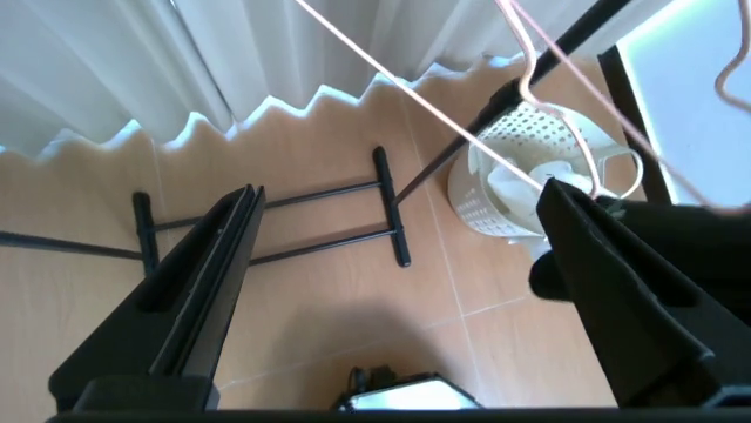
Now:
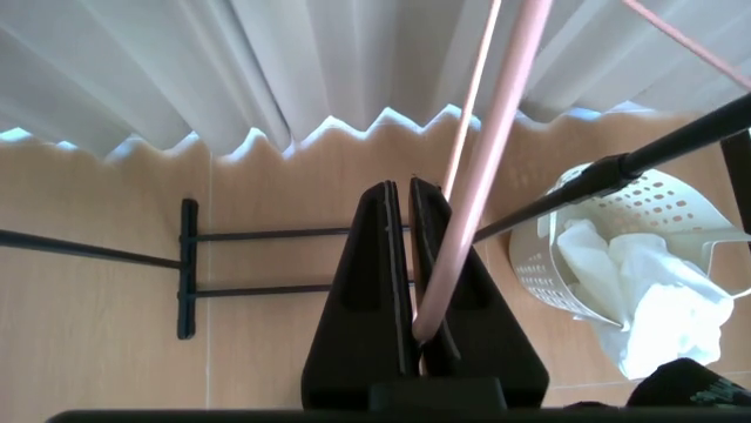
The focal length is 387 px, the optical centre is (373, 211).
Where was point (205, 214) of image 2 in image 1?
[158, 203]
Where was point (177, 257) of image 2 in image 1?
[138, 249]
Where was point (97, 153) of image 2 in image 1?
[28, 153]
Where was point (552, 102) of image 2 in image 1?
[465, 52]
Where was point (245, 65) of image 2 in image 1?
[185, 47]
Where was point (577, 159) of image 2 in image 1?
hidden
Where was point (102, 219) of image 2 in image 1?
[47, 224]
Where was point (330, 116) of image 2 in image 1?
[269, 96]
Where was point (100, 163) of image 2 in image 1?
[31, 163]
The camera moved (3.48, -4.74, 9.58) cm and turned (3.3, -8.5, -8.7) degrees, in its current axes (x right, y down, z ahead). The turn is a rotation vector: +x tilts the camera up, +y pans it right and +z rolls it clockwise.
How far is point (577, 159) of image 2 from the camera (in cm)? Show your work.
Match in image 1: hidden, so can't triangulate
Depth by eye ~ 123.6 cm
